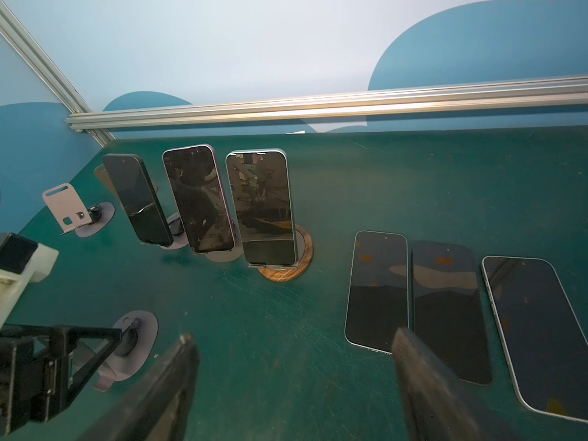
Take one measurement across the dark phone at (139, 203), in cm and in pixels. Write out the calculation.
Physical size ≈ 14.3 cm
Opposite edges: (120, 154), (155, 244)
Apparent size = √((155 - 120)² + (244 - 154)²) = 97 px
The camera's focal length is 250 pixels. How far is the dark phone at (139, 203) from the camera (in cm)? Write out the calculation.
Distance = focal length × physical size / apparent size = 250 × 14.3 / 97 = 36.9 cm
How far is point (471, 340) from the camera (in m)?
0.268
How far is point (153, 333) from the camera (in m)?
0.350
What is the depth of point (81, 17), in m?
0.529
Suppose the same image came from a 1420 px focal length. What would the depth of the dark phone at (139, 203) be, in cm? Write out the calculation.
Distance = focal length × physical size / apparent size = 1420 × 14.3 / 97 = 209.3 cm
